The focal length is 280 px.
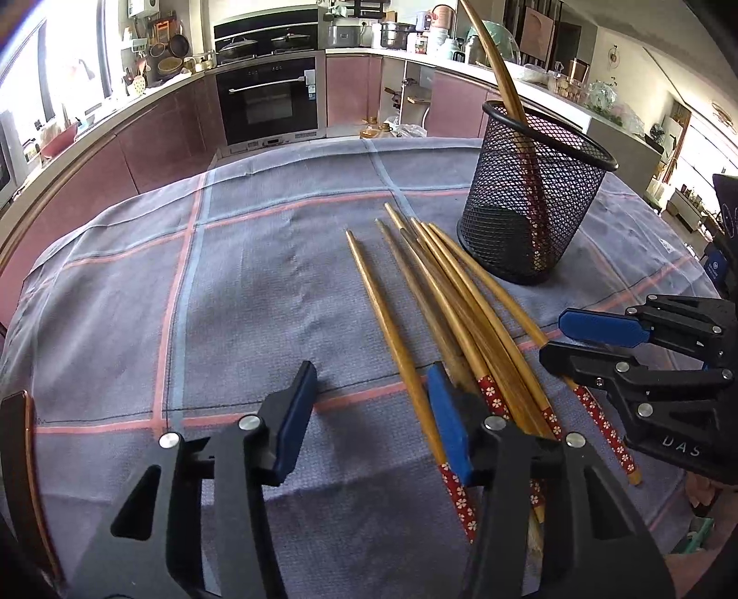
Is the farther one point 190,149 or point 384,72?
point 384,72

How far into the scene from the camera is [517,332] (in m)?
0.14

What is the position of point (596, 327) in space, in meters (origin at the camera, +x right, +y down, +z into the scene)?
(0.128, 0.017, 0.124)

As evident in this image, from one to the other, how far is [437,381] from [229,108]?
2349 mm

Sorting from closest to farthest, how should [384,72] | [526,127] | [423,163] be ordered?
[526,127] → [423,163] → [384,72]

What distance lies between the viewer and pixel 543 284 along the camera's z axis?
16.7 centimetres

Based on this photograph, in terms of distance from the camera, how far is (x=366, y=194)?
0.707 ft

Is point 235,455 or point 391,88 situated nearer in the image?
point 235,455

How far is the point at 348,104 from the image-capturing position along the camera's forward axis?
1.89 meters

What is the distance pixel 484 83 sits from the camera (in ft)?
2.31

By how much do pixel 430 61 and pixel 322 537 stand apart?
1.45 m

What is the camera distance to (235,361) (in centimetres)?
12.4

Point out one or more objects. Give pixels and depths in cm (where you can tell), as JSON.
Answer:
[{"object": "black mesh cup", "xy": [535, 194]}, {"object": "grey-blue cloth", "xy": [231, 286], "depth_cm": 15.3}, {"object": "oven", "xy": [268, 102], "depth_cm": 167.0}]

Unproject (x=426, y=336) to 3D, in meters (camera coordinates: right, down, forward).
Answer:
(0.028, 0.020, 0.141)

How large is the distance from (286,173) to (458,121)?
103.1 centimetres

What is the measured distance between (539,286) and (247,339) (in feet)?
0.59

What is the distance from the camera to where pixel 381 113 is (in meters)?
1.74

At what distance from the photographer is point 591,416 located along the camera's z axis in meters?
0.11
